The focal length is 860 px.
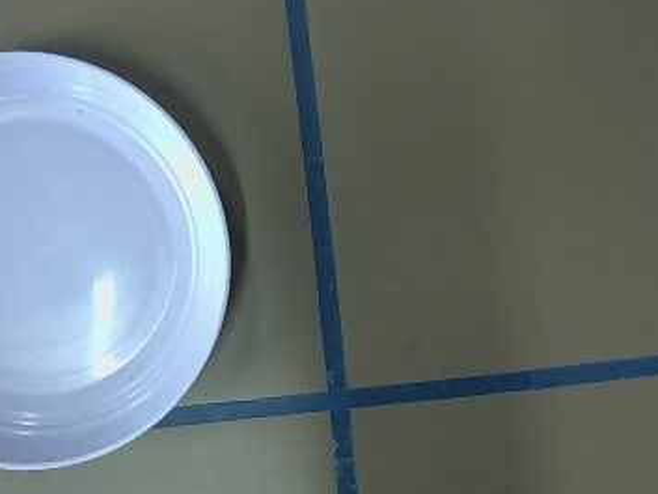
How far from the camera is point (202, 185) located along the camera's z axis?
40.7cm

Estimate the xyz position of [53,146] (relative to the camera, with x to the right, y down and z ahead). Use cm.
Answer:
(-13.5, -4.9, 41.7)

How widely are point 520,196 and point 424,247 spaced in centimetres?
5.4

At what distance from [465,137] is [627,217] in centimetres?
8.9

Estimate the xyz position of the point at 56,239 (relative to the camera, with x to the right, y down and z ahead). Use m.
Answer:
(-0.135, -0.004, 0.422)

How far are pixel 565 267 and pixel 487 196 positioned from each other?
0.052 metres

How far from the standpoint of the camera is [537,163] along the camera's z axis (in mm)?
427

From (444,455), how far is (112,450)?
167 mm

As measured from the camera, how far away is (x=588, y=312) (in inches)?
17.08

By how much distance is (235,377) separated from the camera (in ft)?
1.417

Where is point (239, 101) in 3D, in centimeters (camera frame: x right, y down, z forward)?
(-4.4, -7.2, 42.1)

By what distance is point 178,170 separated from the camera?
41.3 centimetres

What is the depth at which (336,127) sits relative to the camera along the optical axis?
423 mm

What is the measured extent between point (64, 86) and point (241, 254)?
118mm

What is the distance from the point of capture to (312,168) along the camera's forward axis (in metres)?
0.425

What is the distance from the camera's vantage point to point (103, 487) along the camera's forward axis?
1.427 ft

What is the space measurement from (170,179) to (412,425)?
0.563 feet

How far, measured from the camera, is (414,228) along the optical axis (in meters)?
0.428
